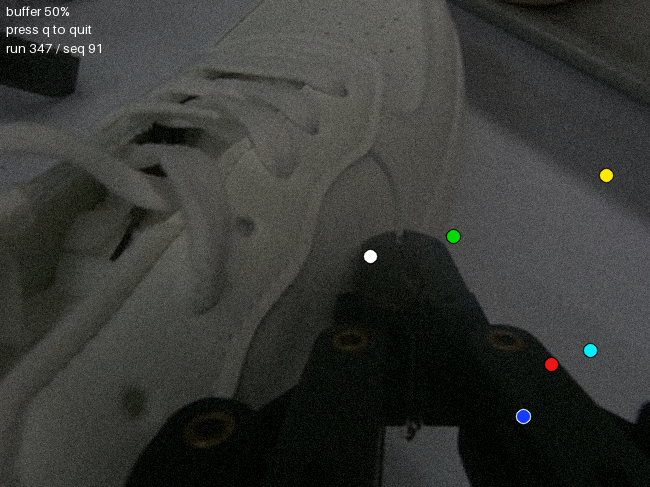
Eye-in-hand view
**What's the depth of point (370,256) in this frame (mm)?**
97 millimeters

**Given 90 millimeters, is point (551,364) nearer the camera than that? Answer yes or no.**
yes

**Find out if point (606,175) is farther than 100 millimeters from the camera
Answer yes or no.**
yes

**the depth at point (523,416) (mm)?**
52 millimeters

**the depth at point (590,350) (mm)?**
133 millimeters

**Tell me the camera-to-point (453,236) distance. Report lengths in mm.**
160 millimeters

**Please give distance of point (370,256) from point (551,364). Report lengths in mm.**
44 millimeters

